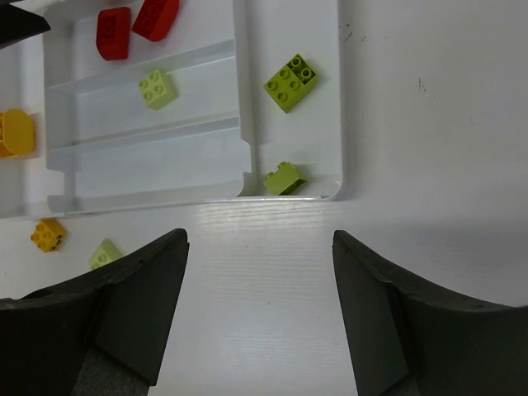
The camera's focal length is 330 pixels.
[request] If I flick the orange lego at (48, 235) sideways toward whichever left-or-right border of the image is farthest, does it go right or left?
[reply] right
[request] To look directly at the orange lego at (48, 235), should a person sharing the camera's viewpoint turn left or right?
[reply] left
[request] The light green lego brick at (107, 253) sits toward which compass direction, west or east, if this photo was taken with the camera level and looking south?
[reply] east
